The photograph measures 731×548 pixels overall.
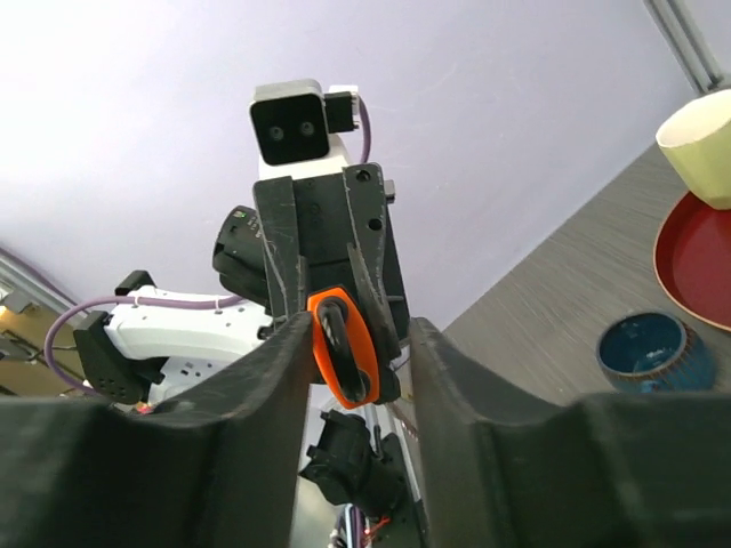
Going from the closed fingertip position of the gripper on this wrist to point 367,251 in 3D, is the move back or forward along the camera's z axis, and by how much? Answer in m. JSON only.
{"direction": "forward", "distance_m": 0.063}

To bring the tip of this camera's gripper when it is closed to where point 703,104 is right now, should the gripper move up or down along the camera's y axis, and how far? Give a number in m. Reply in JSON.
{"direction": "up", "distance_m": 0.200}

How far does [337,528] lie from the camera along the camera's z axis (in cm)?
61.8

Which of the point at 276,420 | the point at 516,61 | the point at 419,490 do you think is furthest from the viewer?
the point at 516,61

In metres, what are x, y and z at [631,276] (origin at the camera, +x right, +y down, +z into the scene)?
(0.325, 0.004, 0.547)

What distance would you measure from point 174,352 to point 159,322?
0.04 metres

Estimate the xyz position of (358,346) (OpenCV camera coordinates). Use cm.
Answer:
(-0.3, 2.5, 15.4)

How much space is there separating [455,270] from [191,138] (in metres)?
0.49

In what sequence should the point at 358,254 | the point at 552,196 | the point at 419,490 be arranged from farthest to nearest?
the point at 552,196 → the point at 419,490 → the point at 358,254

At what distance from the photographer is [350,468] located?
1.666 ft

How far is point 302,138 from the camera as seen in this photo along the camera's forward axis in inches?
10.35

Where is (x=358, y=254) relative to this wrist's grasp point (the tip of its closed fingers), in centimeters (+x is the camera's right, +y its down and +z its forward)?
(-0.2, -2.7, 6.3)

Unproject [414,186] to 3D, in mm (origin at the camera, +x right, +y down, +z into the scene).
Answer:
(79, -146, 752)

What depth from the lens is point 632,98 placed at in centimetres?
73.6

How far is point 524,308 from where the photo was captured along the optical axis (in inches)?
25.73

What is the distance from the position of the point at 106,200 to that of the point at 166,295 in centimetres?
36.9

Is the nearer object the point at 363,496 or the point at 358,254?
the point at 358,254

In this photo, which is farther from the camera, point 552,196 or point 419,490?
point 552,196

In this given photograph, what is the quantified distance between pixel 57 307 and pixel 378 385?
30.82 inches

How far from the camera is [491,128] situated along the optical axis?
0.73m

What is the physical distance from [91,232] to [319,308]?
723mm

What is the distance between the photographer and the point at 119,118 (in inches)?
26.19

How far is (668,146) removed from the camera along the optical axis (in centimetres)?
47.2

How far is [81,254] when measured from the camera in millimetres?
735

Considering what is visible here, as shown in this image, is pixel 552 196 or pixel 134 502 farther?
pixel 552 196

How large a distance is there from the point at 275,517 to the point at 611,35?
84.3cm

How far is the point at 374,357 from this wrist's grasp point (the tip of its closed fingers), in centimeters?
1.5
